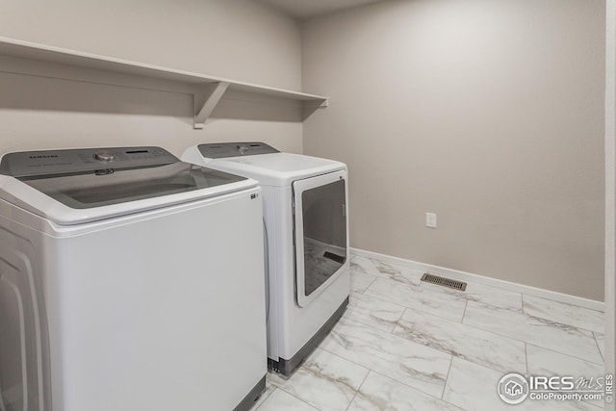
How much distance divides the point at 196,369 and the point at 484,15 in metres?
2.64

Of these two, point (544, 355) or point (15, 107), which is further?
point (544, 355)

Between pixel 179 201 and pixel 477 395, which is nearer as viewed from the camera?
pixel 179 201

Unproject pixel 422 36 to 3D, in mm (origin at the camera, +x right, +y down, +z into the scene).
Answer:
(856, -1271, 2412)

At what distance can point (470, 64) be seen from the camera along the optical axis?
2.27 meters

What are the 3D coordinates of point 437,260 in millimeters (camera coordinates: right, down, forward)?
(1055, 447, 2619)

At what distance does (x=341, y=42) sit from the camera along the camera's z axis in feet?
9.14

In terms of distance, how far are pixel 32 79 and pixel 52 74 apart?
80mm

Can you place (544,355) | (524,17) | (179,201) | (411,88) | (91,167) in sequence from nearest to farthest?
(179,201)
(91,167)
(544,355)
(524,17)
(411,88)

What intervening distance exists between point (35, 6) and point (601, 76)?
294cm

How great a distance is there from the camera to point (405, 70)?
252 cm

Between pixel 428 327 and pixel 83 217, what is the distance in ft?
6.10

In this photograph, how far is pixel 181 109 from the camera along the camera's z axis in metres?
1.99

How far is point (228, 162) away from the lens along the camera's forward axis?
1674mm

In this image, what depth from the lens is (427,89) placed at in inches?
96.3

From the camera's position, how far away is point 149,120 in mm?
1814

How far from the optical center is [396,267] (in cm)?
279

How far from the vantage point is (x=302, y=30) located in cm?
299

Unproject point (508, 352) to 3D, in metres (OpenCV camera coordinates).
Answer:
(1.07, 0.79, 1.72)

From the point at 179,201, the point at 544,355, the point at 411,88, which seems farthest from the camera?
the point at 411,88

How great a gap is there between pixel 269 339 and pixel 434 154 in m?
1.83

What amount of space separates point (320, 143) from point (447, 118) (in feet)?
3.72
